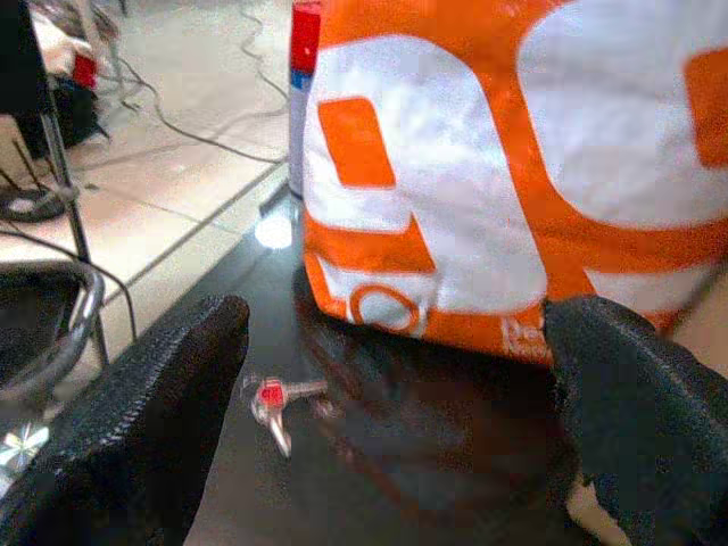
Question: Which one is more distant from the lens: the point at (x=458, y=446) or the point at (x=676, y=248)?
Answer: The point at (x=458, y=446).

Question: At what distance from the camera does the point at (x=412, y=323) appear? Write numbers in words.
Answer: Thirty-four centimetres.

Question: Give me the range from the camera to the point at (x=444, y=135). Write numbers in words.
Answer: Twenty-five centimetres.

